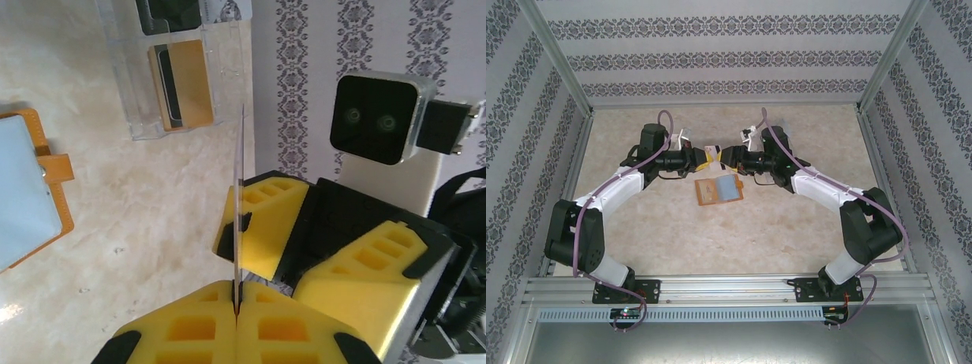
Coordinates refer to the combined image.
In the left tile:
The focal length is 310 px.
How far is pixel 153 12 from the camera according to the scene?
295mm

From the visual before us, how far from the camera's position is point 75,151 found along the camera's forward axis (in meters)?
0.266

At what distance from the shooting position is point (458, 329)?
0.225 meters

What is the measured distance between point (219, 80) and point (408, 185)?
240 mm

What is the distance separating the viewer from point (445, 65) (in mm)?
604

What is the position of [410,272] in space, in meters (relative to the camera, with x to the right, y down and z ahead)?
(0.056, 0.030, 0.105)

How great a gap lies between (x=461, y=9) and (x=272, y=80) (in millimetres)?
372

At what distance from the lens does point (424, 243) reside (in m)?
0.123

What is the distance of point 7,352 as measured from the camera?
218 millimetres

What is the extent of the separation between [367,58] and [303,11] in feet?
0.569

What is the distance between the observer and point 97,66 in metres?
0.285

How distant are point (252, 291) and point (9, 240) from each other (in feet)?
0.663

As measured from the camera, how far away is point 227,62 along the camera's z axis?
1.141 ft

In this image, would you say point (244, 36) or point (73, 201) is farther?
point (244, 36)

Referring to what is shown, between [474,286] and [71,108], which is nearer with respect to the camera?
[474,286]

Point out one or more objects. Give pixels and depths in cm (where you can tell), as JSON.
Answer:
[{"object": "clear plastic tray", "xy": [137, 112]}, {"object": "dark card", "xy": [166, 9], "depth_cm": 29.6}, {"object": "orange card", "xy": [192, 85], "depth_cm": 32.7}]

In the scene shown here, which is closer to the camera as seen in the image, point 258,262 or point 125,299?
point 258,262

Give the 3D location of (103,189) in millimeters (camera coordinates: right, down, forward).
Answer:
(-136, 8, 297)
